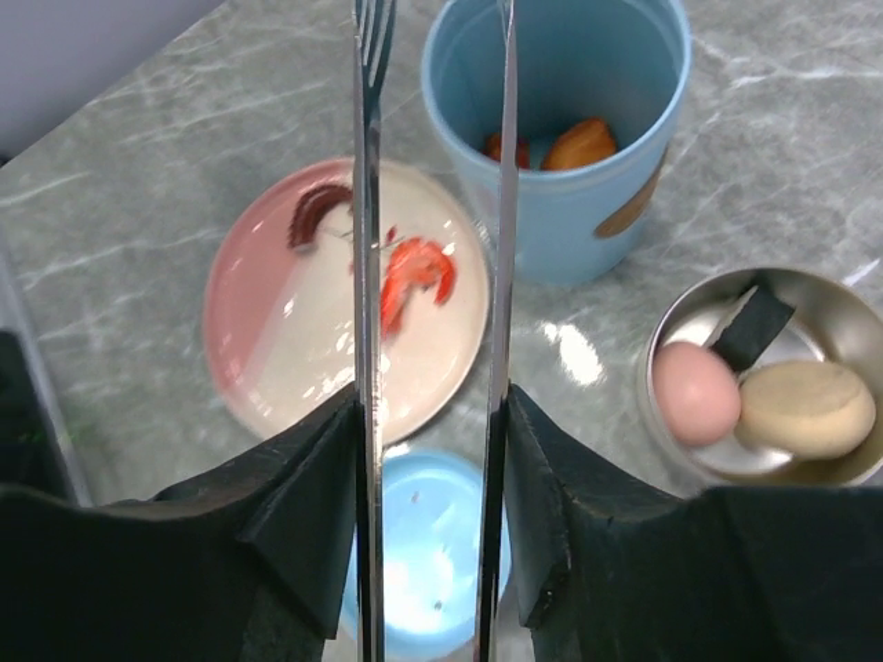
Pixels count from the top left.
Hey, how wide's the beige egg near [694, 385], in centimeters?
4.3 cm
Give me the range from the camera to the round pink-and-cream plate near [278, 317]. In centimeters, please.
38.7 cm
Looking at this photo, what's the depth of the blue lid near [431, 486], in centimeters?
34.3 cm
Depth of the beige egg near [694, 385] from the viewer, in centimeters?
28.1 cm
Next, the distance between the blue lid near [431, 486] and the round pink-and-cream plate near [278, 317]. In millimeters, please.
161 mm
